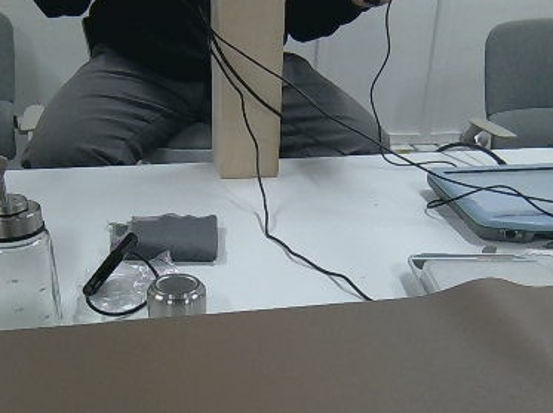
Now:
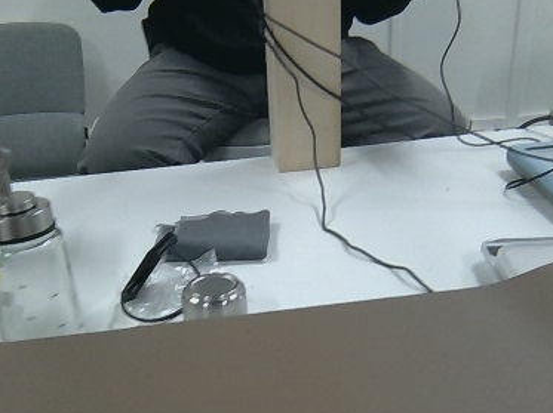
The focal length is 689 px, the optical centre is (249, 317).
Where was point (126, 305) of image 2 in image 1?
[90, 299]
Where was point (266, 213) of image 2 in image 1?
[213, 218]
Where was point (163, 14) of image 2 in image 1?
[105, 15]
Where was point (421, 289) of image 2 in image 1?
[359, 296]
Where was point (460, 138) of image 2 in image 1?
[385, 157]
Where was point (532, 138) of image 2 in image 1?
[449, 162]
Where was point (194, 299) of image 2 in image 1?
[159, 297]
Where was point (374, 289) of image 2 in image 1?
[316, 294]
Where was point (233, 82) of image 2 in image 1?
[174, 88]
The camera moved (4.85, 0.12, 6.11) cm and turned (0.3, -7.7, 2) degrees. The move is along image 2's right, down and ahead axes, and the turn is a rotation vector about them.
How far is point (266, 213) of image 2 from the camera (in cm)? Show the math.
Match in image 1: (213, 218)
Lens distortion: small
Without the rotation = (213, 218) rotated by (-0.3, 7.7, -2) degrees = (302, 221)
Parallax in x = 302 - 266 = 36 px
Pixels from centre = 302 - 249 = 53 px
Depth = (focal length × move right - pixels from centre × move ahead) / parallax = (689 × 4.85 - 53 × 6.11) / 36 = (3341.65 - 323.83) / 36 = 3017.82 / 36 = 83.8 cm
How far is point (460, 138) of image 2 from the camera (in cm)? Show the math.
Match in image 1: (385, 157)
Lens distortion: small
Without the rotation = (385, 157) rotated by (-0.3, 7.7, -2) degrees = (478, 149)
Parallax in x = 478 - 460 = 18 px
Pixels from centre = 478 - 249 = 229 px
Depth = (focal length × move right - pixels from centre × move ahead) / parallax = (689 × 4.85 - 229 × 6.11) / 18 = (3341.65 - 1399.19) / 18 = 1942.46 / 18 = 107.9 cm
